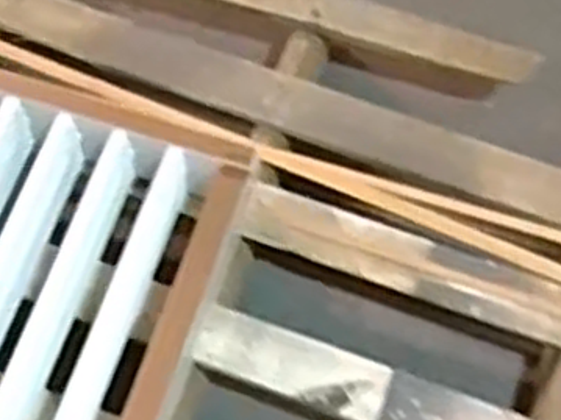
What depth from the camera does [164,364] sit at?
114.6cm

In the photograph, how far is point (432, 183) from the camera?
1.422 metres

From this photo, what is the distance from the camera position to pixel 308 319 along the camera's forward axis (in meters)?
1.458

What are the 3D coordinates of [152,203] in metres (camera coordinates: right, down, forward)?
(-0.159, -0.007, 1.266)

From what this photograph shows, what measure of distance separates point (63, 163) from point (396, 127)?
17.96 inches

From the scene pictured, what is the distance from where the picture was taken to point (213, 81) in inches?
59.76

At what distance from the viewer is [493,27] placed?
1.961m

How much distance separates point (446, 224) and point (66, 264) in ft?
1.666

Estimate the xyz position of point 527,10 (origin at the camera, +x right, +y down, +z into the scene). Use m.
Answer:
(0.446, -0.360, 1.954)

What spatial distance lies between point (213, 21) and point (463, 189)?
0.443 m

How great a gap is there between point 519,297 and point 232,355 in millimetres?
382

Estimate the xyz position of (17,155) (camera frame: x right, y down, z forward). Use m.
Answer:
(-0.325, -0.067, 1.267)

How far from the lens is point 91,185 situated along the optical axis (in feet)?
4.114

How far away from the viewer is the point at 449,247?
138.2cm

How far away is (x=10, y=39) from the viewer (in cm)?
152.1

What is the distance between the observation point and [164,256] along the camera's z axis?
1306mm

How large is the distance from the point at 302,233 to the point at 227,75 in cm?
28.5
